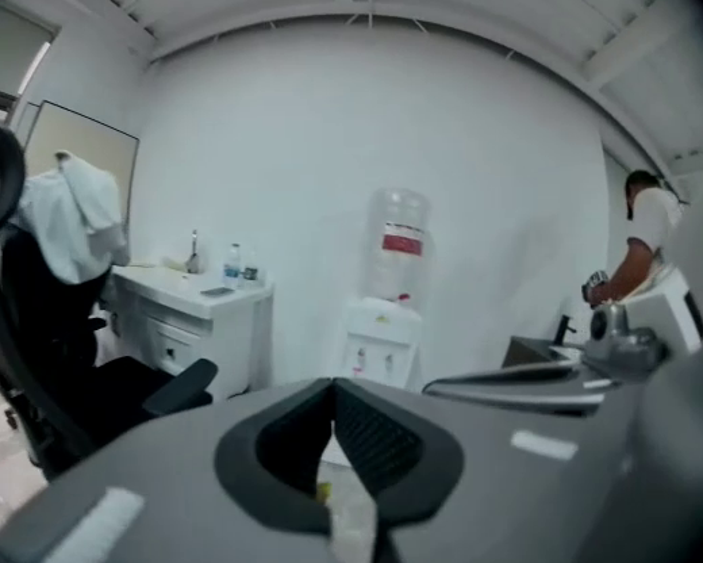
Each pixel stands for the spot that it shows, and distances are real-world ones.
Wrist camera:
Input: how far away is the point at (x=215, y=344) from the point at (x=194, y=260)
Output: Approximately 60.2 cm.
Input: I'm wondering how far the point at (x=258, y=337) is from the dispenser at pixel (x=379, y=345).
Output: Approximately 67.2 cm.
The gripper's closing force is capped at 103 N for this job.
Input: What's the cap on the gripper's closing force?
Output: 103 N
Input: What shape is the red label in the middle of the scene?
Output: Roughly rectangular
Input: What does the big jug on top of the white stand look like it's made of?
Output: Clear plastic
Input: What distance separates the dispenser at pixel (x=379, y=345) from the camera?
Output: Approximately 77.9 cm.
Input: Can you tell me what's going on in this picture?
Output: A gripper camera looks out over a gray surface in a white room with a water cooler, a white cabinet, an office chair with a white garment over it, and a person standing at the right.
